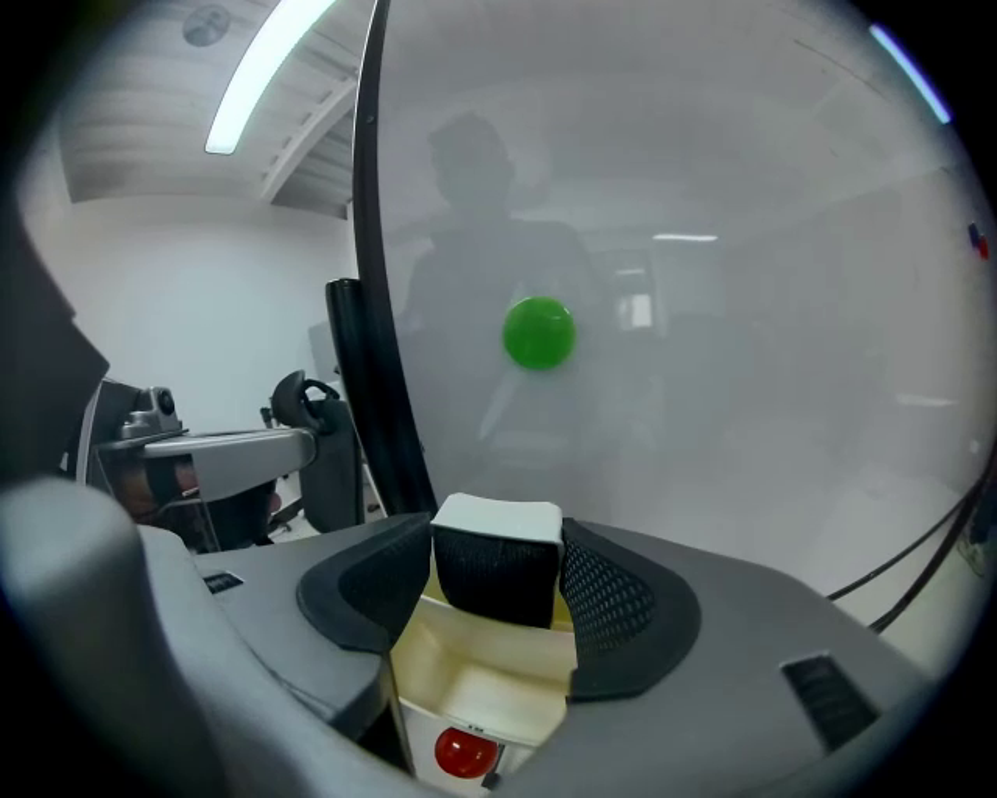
What's the grasp width for the green round magnet? In centimeters, please. Use a full sentence.

In reality, the green round magnet is 3.1 centimeters wide.

